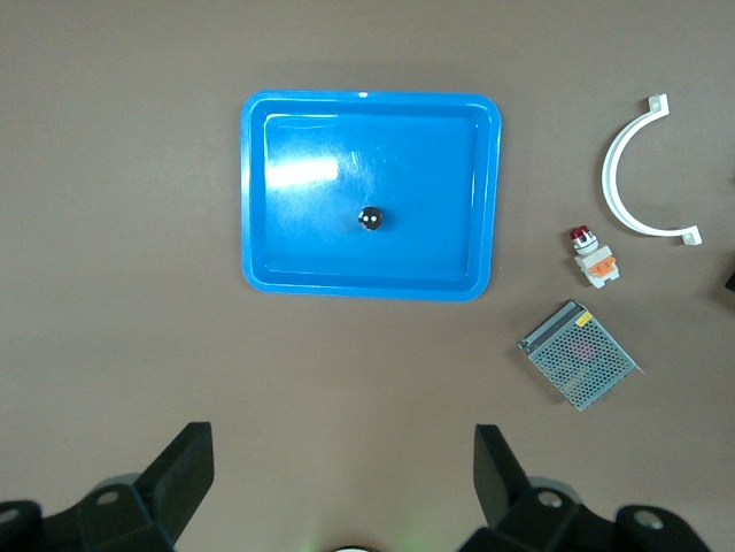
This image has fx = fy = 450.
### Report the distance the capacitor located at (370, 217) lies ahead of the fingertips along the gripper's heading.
16.4 inches.

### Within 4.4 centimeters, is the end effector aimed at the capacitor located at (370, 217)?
No.

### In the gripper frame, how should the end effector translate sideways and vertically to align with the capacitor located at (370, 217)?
0.3 inches right; 4.2 inches up.

